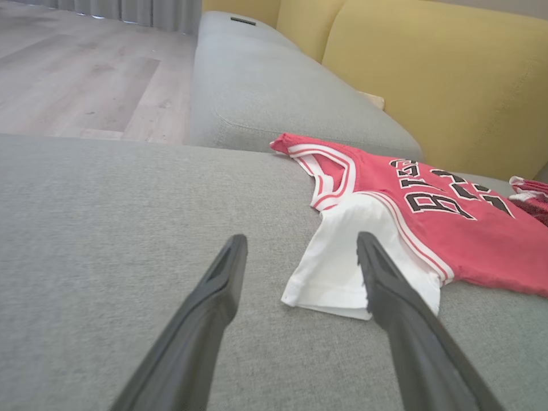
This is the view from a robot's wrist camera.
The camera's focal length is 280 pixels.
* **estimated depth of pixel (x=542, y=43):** 52.0 cm
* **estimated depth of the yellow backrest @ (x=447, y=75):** 70.2 cm
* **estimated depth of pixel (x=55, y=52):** 175.1 cm
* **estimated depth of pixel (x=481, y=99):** 60.9 cm
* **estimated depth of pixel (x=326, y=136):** 60.0 cm
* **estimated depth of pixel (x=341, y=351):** 16.5 cm
